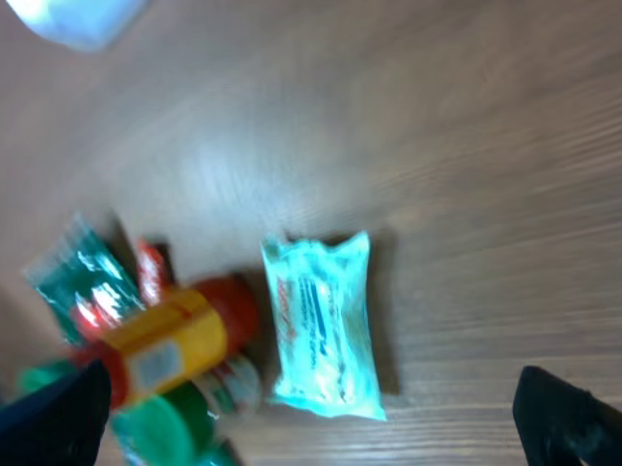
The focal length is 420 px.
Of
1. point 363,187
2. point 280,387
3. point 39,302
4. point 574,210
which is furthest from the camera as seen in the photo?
point 39,302

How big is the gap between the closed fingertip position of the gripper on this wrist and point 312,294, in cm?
17.7

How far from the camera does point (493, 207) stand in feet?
0.773

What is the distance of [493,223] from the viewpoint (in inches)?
9.34

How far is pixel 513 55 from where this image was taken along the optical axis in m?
0.216

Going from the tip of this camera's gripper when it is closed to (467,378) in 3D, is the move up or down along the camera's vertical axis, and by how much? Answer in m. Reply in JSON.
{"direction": "down", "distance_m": 0.057}

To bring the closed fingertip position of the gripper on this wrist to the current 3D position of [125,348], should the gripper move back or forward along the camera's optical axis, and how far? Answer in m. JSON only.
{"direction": "forward", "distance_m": 0.139}

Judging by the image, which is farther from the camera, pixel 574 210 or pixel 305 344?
pixel 305 344

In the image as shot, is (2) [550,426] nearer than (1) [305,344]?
Yes

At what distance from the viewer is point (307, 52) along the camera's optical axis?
269mm

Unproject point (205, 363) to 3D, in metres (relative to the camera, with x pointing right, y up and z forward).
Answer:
(-0.070, -0.087, 0.280)

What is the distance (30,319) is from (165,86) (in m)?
0.348

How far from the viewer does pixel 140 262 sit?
38.3cm

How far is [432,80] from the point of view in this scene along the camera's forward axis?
23.7cm

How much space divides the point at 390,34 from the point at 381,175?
8.2 cm

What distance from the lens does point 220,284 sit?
31.4cm

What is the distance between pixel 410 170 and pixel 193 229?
0.184 m

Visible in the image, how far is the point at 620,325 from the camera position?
0.218 metres

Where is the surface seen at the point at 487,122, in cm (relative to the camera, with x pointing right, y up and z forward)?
(9.7, 6.1, 22.8)

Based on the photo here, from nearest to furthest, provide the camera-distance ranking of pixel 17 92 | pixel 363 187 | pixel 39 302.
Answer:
pixel 363 187, pixel 17 92, pixel 39 302

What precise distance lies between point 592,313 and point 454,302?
2.83 inches

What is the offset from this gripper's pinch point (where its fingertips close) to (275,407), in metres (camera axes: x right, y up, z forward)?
(-0.029, -0.108, 0.247)

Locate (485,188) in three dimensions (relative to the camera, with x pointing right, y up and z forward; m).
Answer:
(0.098, 0.025, 0.235)

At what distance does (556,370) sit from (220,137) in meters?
0.267

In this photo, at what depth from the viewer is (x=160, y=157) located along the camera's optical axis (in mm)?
347

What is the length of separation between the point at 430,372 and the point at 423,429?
0.044m

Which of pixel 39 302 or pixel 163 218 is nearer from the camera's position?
pixel 163 218
